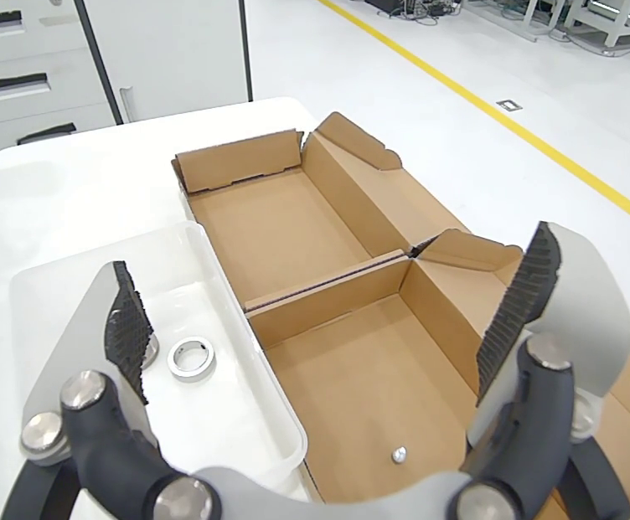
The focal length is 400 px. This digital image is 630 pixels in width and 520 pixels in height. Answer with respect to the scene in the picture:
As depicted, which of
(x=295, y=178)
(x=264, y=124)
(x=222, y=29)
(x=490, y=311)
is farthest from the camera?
(x=222, y=29)

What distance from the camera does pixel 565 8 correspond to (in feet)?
10.866

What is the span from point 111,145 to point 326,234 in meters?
0.462

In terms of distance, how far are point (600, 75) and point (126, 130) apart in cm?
320.7

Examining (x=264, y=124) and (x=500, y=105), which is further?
(x=500, y=105)

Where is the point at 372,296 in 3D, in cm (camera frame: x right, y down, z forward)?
(6.8, 4.6, 51.7)

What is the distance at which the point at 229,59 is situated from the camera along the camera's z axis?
1084mm

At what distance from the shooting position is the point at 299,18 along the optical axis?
3.216 metres

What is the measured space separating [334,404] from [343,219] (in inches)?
11.43

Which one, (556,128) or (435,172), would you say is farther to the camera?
(556,128)

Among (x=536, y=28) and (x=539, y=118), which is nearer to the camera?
(x=539, y=118)

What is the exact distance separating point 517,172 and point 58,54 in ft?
5.926

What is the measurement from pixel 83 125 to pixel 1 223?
57.2 centimetres

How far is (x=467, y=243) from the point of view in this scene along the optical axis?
53.3 centimetres

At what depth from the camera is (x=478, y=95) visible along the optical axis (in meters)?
2.378

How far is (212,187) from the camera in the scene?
666mm

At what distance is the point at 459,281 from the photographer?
0.502 metres

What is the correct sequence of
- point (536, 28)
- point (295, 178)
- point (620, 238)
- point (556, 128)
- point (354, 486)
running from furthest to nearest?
point (536, 28)
point (556, 128)
point (620, 238)
point (295, 178)
point (354, 486)

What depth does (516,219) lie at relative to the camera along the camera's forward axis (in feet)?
5.364

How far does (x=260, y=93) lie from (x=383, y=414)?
2269mm

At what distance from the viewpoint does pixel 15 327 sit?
403mm

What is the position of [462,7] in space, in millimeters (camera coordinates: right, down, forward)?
(1344, -2357, 3515)

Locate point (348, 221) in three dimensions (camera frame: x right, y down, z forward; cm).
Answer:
(4.4, -5.9, 62.0)
